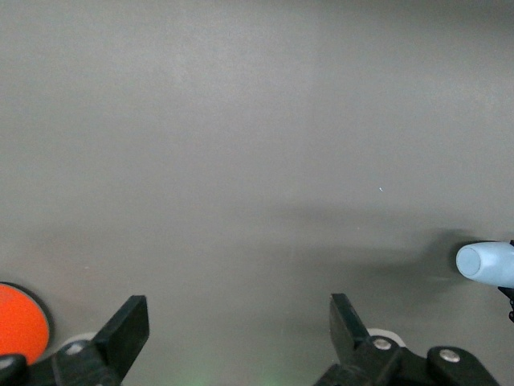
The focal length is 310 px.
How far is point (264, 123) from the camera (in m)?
0.508
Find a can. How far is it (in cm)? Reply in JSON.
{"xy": [19, 322], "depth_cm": 56.4}
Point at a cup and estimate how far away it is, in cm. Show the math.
Location: (487, 262)
Edge pixels: (484, 241), (484, 283)
Span in pixels = 283 − 241 = 42 px
Actual span ≈ 6.8 cm
Depth = focal length × actual span ÷ span in pixels = 310 × 6.8 ÷ 42 = 50.2 cm
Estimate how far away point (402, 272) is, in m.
0.560
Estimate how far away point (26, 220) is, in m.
0.558
